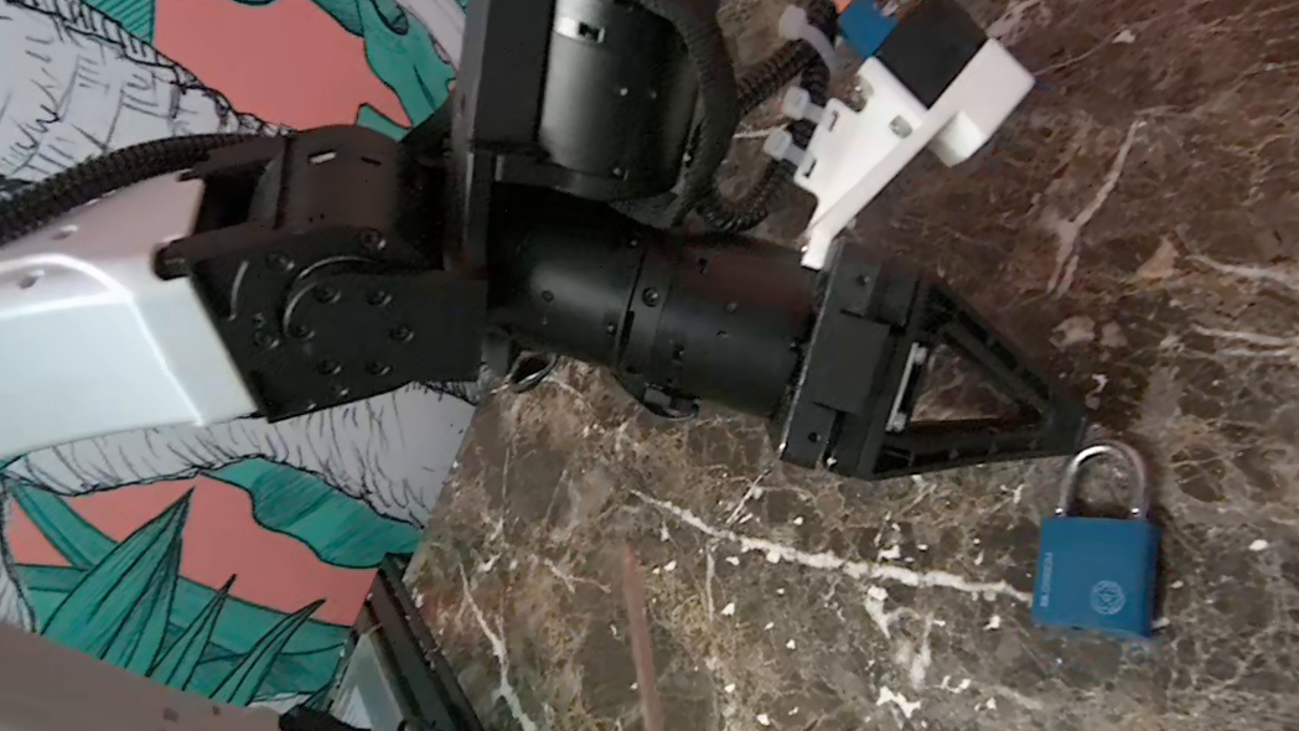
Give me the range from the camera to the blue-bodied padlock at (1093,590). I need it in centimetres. 27.2 cm
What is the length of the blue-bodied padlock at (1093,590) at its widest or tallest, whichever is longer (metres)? 0.065 m
